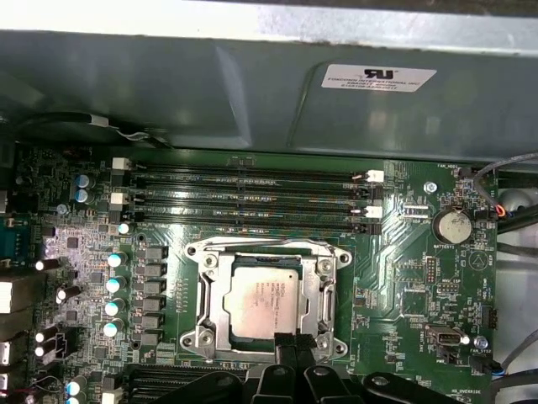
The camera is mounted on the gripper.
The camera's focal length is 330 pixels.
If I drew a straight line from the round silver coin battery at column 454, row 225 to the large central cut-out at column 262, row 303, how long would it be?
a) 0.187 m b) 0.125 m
b
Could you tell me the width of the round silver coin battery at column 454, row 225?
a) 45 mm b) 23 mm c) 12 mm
b
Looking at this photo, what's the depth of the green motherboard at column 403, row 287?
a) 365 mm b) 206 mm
b
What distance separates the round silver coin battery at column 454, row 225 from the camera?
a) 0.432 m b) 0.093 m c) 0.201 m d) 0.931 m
c
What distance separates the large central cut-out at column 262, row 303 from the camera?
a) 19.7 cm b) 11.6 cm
a
